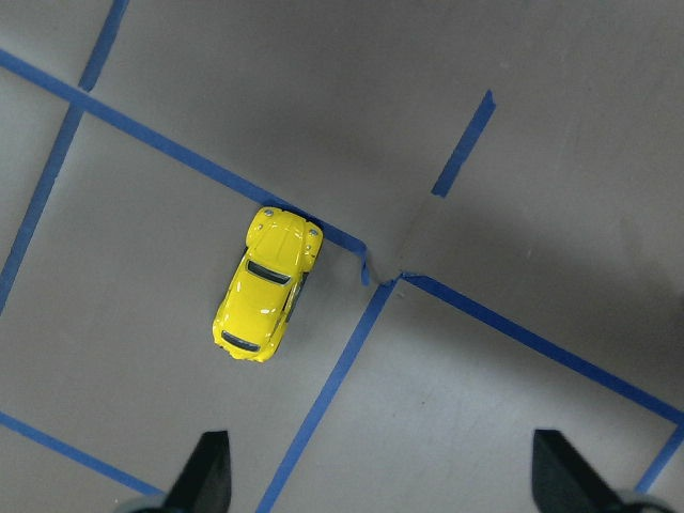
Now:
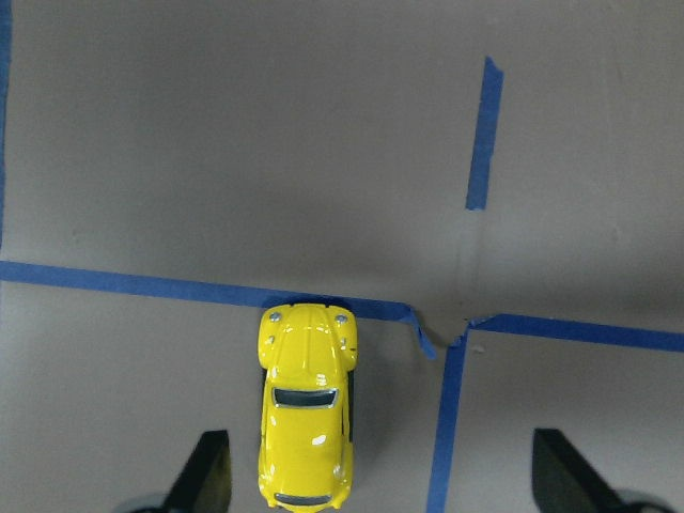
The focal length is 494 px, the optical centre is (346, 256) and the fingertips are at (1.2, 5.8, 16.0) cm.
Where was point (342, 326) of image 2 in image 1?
[312, 237]
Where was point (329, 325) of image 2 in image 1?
[303, 233]
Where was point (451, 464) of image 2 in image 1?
[350, 367]
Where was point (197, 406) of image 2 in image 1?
[188, 256]
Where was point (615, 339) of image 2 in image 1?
[497, 324]
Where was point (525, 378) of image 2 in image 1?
[424, 327]
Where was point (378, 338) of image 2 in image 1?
[334, 257]
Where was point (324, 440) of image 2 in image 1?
[268, 312]
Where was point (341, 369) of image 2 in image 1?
[299, 266]
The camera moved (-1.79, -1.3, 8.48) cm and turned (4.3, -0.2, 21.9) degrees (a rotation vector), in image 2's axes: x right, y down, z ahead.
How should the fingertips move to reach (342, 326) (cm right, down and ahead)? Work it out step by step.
In image 1: (312, 237)
Lens distortion: small
Corrected for the turn = (312, 237) rotated by (-4.3, 0.2, -21.9) degrees = (316, 287)
Shift in y = 287 - 326 = -39 px
Pixels from centre = 287 - 256 = 31 px
Depth = (focal length * move down - pixels from centre * move ahead) / shift = (494 * (-1.3) - 31 * 8.48) / (-39) = (-642.2 - 262.88) / (-39) = -905.08 / (-39) = 23.2 cm
Right of the camera = (x - centre x) * depth / focal length = (342 - 346) * 23.2 / 494 = -0.2 cm
Down from the camera = (y - centre y) * depth / focal length = (326 - 256) * 23.2 / 494 = 3.3 cm
From the fingertips = (right, down, depth) - fingertips = (-0.2, 3.3, 23.2) - (1.2, 5.8, 16.0) = (-1.4, -2.5, 7.2) cm
Between the fingers? no
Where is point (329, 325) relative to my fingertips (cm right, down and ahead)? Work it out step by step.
In image 1: (303, 233)
Lens distortion: small
Corrected for the turn = (303, 233) rotated by (-4.3, 0.2, -21.9) degrees = (306, 287)
Shift in y = 287 - 325 = -38 px
Pixels from centre = 287 - 256 = 31 px
Depth = (focal length * move down - pixels from centre * move ahead) / shift = (494 * (-1.3) - 31 * 8.48) / (-38) = (-642.2 - 262.88) / (-38) = -905.08 / (-38) = 23.8 cm
Right of the camera = (x - centre x) * depth / focal length = (329 - 346) * 23.8 / 494 = -0.8 cm
Down from the camera = (y - centre y) * depth / focal length = (325 - 256) * 23.8 / 494 = 3.3 cm
From the fingertips = (right, down, depth) - fingertips = (-0.8, 3.3, 23.8) - (1.2, 5.8, 16.0) = (-2.0, -2.5, 7.8) cm
Between the fingers? no
